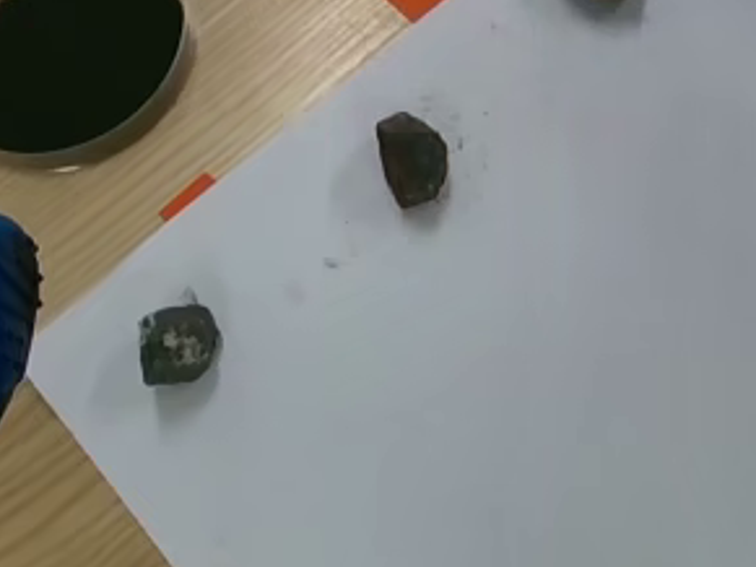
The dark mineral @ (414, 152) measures 2 cm across.
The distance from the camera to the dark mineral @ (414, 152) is 29 cm.
